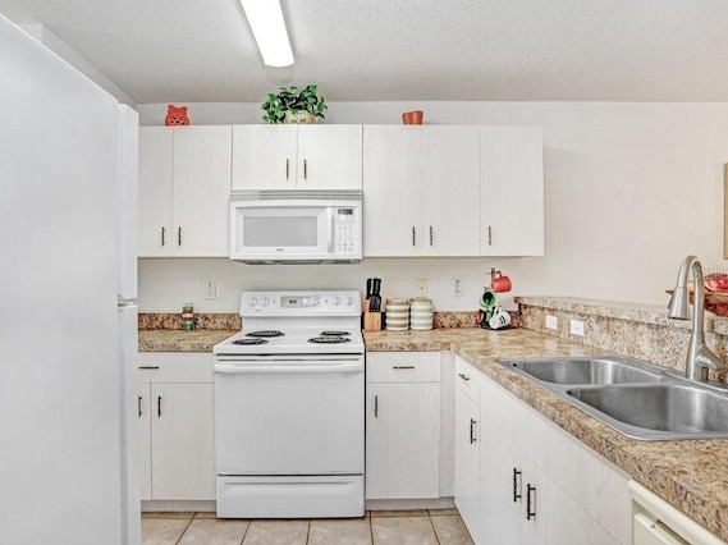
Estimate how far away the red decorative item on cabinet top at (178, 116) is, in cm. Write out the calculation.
Edges: (164, 121), (190, 121)
Real size ≈ 15.4 cm
Size in pixels = 190 - 164 = 26 px
Focal length ≈ 480 px
Depth = focal length × real size / size in pixels = 480 × 15.4 / 26 = 284.3 cm
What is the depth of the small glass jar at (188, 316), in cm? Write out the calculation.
Edges: (187, 303), (188, 330)
Real size ≈ 17.1 cm
Size in pixels = √((188 - 187)² + (330 - 303)²) = 27 px
Depth = focal length × real size / size in pixels = 480 × 17.1 / 27 = 304.0 cm
